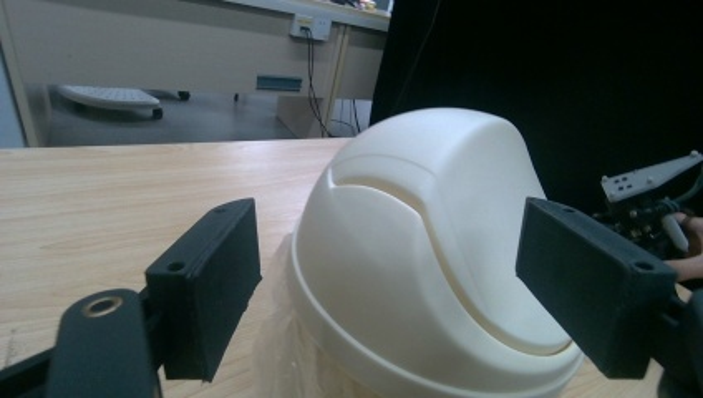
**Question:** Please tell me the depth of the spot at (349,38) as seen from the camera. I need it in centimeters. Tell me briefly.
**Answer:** 156.2 cm or so.

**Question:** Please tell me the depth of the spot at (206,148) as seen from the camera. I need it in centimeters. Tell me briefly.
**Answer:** 47.7 cm or so.

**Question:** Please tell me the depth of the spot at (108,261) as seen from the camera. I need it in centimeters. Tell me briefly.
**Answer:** 28.7 cm or so.

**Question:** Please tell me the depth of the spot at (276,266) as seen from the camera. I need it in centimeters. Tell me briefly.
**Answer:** 32.5 cm or so.

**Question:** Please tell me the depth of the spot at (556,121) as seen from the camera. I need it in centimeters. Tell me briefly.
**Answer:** 101.8 cm or so.

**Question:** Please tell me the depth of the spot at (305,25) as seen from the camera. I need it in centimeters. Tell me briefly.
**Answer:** 144.7 cm or so.

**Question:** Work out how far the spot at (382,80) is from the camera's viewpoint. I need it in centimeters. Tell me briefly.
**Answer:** I'd say 157.8 cm.

